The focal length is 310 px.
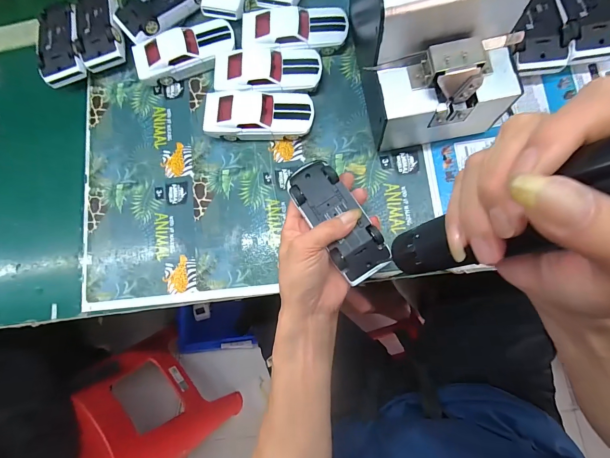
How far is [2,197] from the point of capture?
42.0cm

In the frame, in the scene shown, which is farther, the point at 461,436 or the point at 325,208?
the point at 461,436

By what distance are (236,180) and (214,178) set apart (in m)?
0.028

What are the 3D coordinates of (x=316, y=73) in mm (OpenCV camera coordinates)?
(13, -185, 375)

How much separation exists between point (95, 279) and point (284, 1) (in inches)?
16.06

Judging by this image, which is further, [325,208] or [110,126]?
[110,126]

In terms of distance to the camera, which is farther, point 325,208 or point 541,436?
point 541,436

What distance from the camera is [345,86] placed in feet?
1.277

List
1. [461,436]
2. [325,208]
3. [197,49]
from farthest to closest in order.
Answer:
[197,49] → [461,436] → [325,208]

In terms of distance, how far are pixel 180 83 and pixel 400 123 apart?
290 mm

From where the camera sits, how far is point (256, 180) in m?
0.384

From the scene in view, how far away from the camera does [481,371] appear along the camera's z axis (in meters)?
0.465

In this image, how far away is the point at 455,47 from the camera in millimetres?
270

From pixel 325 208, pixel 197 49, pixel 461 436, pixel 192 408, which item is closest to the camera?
pixel 325 208

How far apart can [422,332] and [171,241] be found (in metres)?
0.422

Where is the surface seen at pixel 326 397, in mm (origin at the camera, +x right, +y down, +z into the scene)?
(22, 171, 320)

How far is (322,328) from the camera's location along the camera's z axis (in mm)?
302

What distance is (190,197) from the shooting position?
39.0 cm

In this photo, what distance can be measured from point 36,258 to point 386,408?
0.499 metres

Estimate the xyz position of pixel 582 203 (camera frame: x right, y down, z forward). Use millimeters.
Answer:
(91, -8, 103)

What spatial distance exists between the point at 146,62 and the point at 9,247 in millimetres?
297

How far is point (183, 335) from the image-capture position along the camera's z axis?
41.40 inches

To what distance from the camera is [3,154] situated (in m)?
0.430
